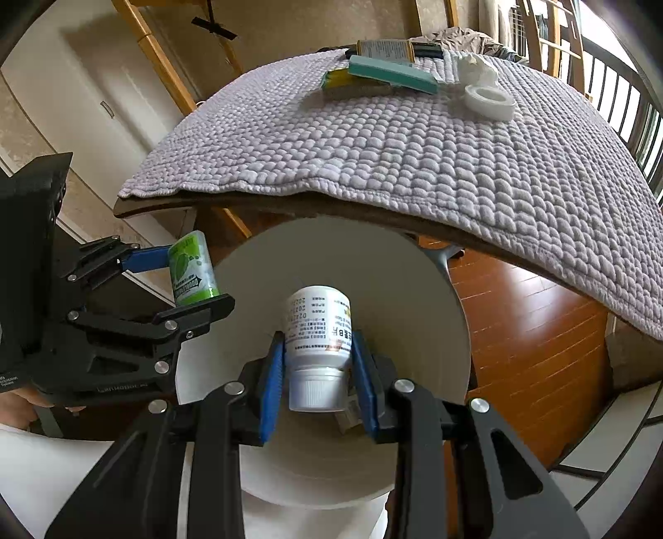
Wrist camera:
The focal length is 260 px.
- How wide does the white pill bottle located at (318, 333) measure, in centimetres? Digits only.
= 2.7
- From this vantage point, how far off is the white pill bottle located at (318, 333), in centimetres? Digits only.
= 10.4
